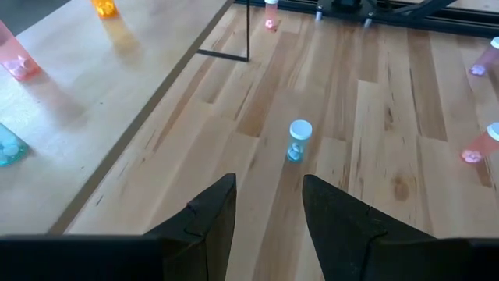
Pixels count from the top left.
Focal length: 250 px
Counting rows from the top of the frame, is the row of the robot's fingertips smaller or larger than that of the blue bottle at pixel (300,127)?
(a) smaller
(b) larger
(b)

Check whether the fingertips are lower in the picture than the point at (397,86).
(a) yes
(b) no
(a)

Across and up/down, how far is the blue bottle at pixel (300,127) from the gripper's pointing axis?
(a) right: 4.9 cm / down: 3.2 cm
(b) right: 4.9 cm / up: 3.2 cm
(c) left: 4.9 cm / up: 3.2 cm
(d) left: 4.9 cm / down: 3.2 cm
(a)

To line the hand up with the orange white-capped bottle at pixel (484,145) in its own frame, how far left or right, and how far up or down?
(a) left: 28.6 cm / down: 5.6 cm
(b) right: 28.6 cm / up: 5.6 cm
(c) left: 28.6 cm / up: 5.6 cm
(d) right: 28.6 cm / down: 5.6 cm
(d)

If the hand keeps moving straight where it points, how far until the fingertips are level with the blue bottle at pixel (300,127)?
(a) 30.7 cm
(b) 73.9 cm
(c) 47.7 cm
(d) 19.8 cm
(d)

